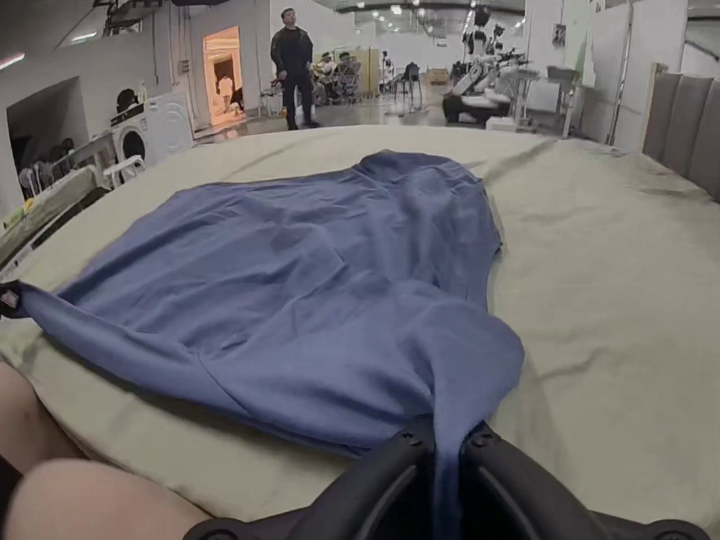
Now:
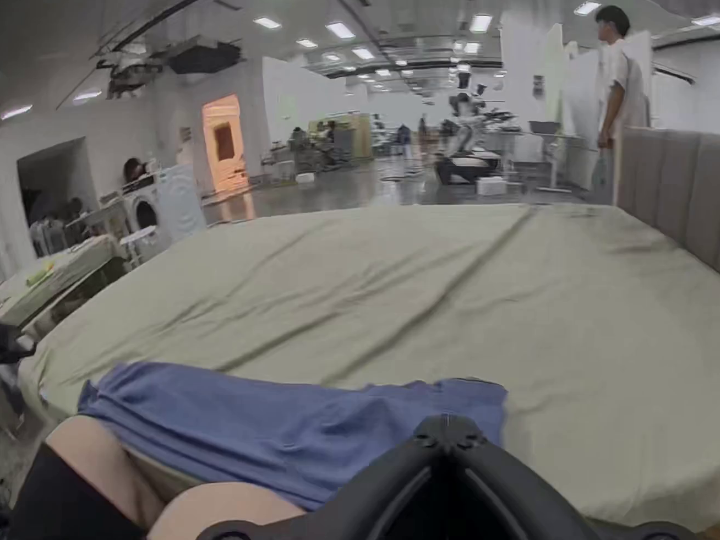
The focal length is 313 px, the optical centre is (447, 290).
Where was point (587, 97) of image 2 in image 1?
[611, 50]
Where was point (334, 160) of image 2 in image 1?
[337, 93]
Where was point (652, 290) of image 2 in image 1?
[696, 238]
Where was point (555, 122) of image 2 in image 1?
[575, 70]
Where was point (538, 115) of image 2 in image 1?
[557, 62]
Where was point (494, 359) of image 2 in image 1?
[509, 289]
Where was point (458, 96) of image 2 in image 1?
[474, 33]
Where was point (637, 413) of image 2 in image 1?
[706, 389]
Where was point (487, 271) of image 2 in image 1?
[499, 186]
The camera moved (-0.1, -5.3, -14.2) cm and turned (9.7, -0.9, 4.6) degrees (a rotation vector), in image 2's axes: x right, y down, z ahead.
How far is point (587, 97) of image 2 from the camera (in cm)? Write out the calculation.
In image 1: (611, 50)
Lens distortion: too large to triangulate
Estimated depth ≈ 307.6 cm
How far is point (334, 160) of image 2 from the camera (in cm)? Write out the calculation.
In image 1: (337, 93)
Lens distortion: too large to triangulate
Estimated depth ≈ 655.1 cm
